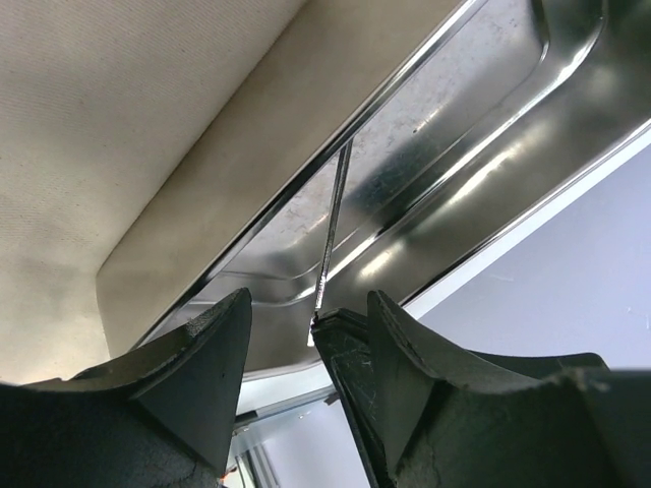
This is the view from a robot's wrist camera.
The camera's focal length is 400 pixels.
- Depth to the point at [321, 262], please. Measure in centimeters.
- About 22.7 centimeters.
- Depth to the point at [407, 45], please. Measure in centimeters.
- About 8.0 centimeters.
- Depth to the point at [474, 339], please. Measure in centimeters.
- About 54.5 centimeters.
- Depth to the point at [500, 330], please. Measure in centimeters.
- About 52.4 centimeters.
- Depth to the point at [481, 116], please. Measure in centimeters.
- About 19.3 centimeters.
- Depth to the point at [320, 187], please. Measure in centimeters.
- About 17.7 centimeters.
